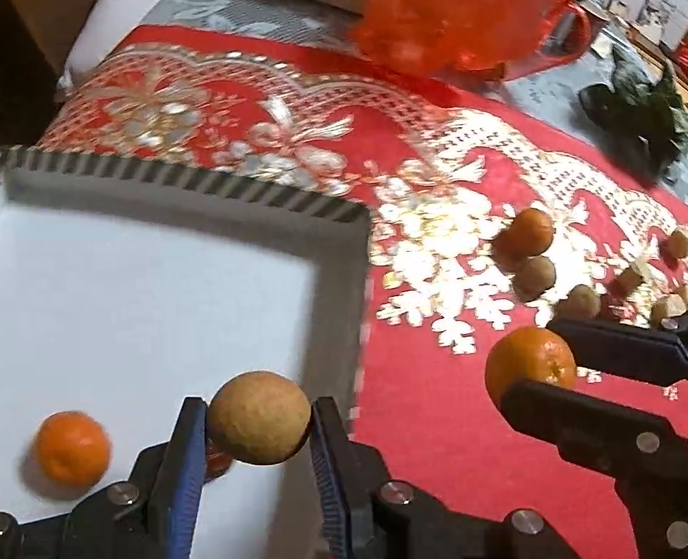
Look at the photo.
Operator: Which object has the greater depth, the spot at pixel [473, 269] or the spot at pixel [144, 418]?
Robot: The spot at pixel [473, 269].
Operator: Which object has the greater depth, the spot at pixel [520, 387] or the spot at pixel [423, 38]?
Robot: The spot at pixel [423, 38].
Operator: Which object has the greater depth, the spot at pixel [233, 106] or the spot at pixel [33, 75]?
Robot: The spot at pixel [33, 75].
